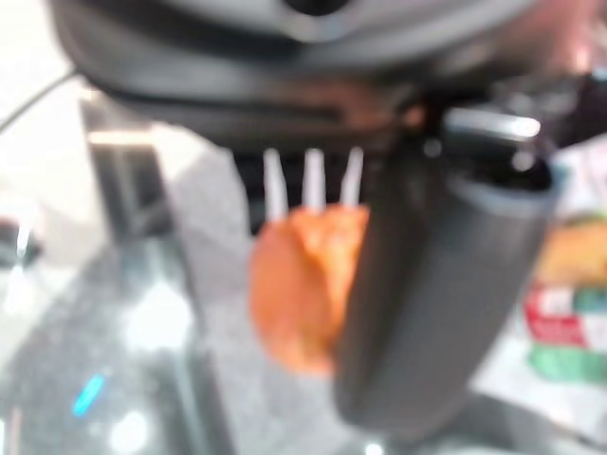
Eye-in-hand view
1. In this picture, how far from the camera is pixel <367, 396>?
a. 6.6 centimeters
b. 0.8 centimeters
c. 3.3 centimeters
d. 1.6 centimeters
a
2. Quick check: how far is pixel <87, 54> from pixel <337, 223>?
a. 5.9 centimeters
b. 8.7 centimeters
b
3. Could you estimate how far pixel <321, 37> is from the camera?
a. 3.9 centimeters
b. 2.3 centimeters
a
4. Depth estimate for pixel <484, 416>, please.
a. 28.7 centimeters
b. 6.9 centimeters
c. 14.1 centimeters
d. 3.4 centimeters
a
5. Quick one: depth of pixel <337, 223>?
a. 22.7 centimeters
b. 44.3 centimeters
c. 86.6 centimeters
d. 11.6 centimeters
d
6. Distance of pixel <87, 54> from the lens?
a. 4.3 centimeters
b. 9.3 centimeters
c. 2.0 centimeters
a
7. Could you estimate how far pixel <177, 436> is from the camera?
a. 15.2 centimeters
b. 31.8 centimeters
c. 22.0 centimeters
a
